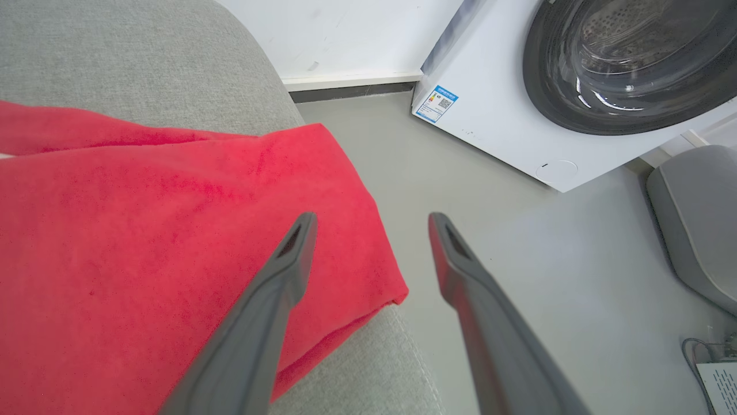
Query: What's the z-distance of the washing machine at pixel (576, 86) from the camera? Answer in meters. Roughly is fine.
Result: 0.58m
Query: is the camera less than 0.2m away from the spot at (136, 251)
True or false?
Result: true
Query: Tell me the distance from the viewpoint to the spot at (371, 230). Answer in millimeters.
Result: 164mm
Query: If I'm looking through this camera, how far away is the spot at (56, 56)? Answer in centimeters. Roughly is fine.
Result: 16cm
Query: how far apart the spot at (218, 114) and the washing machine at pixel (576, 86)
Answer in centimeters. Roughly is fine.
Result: 69cm
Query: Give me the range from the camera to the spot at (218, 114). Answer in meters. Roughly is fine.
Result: 0.19m
